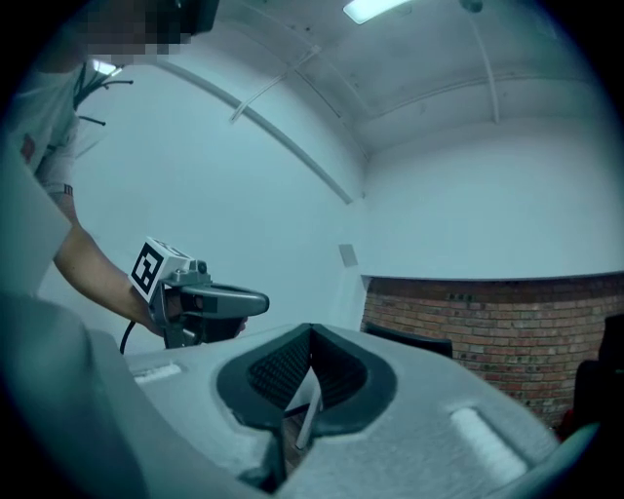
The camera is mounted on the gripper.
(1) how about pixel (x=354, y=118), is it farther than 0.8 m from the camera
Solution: Yes
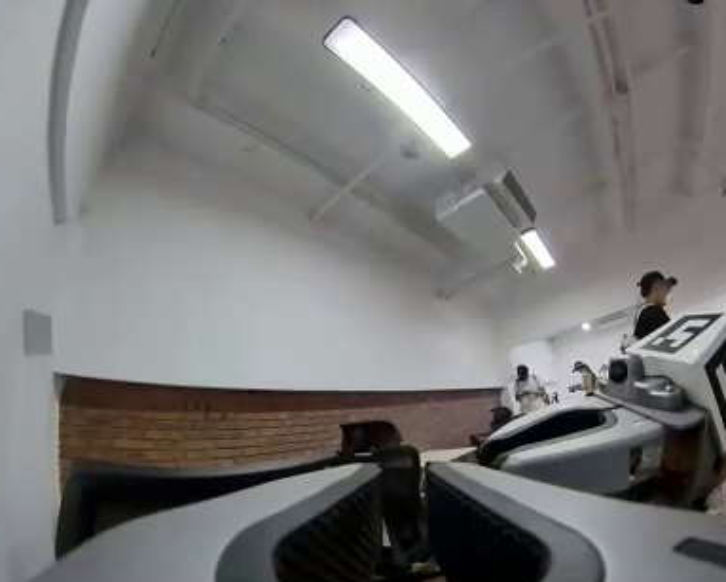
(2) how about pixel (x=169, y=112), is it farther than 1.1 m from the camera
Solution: Yes
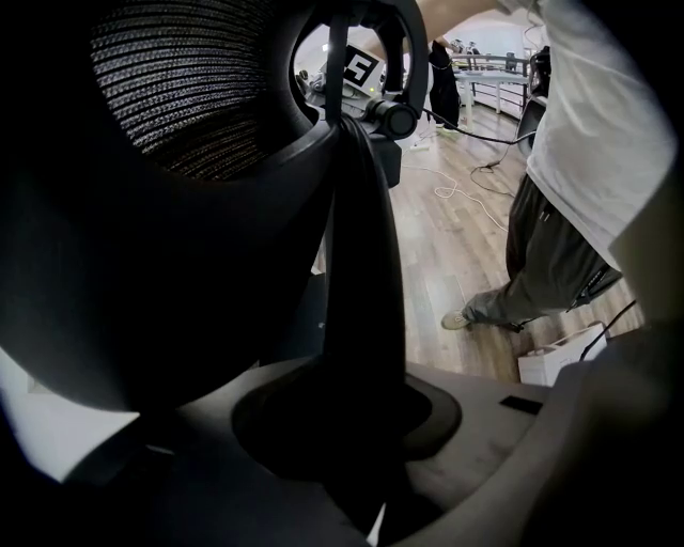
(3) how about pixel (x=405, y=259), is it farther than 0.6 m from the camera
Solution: Yes
